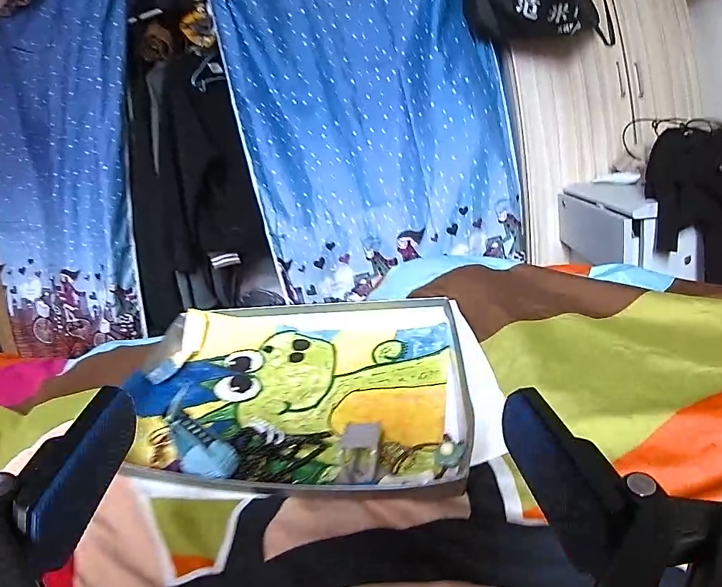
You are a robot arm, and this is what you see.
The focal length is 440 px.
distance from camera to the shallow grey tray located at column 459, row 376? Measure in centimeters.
41 centimetres.
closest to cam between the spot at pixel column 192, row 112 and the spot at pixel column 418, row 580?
The spot at pixel column 418, row 580.
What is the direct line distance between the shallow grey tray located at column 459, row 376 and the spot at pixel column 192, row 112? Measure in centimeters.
99 centimetres.
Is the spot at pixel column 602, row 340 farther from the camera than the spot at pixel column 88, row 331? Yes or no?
No.
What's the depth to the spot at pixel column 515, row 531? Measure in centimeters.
29 centimetres.
